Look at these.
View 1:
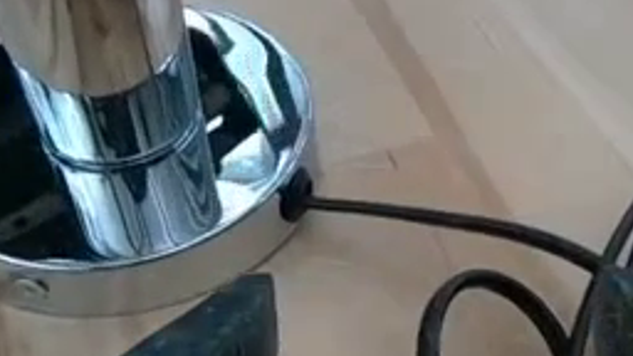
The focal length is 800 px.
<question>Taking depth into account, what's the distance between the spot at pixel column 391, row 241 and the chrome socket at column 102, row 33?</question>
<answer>About 8.1 centimeters, straight-line.</answer>
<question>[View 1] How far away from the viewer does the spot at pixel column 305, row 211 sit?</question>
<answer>The spot at pixel column 305, row 211 sits about 20.0 centimeters away.</answer>
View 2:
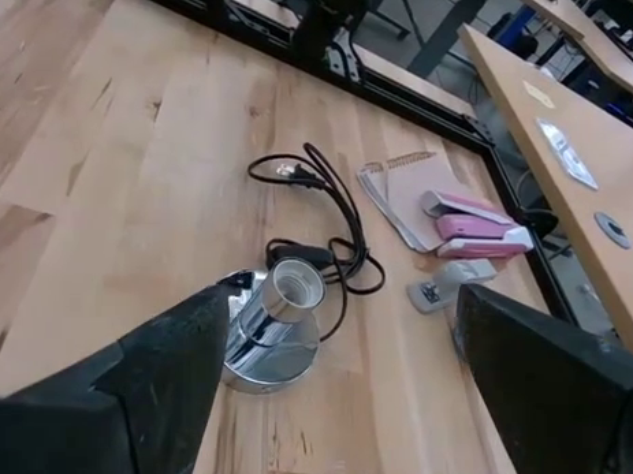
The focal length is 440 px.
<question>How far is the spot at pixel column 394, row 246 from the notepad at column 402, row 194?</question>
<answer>I get 8.5 centimeters.</answer>
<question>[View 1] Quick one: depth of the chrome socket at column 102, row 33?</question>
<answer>Maybe 16.6 centimeters.</answer>
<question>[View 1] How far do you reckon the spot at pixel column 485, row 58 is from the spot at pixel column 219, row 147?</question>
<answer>My estimate is 9.2 centimeters.</answer>
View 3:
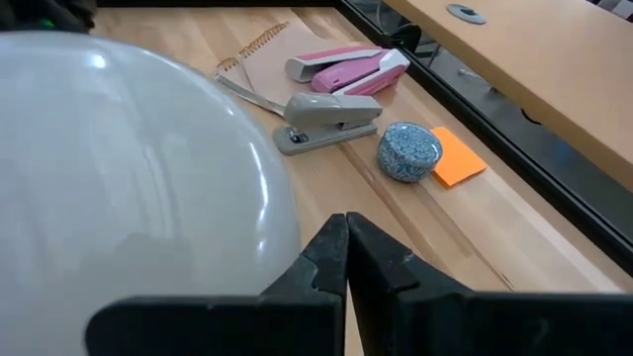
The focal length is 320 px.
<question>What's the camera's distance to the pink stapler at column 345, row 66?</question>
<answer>Its depth is about 39.5 centimeters.</answer>
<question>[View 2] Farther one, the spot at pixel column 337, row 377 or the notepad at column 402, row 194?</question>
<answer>The notepad at column 402, row 194 sits farther back.</answer>
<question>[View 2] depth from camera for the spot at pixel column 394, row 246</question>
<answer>51.2 centimeters.</answer>
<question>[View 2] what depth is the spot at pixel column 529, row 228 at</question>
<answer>Around 66.9 centimeters.</answer>
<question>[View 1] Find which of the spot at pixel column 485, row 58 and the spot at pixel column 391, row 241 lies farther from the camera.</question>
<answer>My answer is the spot at pixel column 485, row 58.</answer>
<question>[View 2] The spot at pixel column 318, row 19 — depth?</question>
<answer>61.2 centimeters or so.</answer>
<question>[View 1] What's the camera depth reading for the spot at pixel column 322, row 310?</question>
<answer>Around 18.2 centimeters.</answer>
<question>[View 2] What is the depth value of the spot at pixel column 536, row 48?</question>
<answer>319.9 centimeters from the camera.</answer>
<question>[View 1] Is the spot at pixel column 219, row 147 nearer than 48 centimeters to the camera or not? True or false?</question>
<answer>true</answer>
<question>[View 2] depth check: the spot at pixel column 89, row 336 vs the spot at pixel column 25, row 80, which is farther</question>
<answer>The spot at pixel column 25, row 80 is further away.</answer>
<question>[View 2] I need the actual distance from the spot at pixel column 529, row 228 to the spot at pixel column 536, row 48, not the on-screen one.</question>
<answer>Estimated: 312.3 centimeters.</answer>
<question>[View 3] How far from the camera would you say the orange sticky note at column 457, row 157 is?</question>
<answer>Roughly 37.1 centimeters from the viewpoint.</answer>
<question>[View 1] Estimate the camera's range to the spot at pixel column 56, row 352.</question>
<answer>Maybe 17.7 centimeters.</answer>
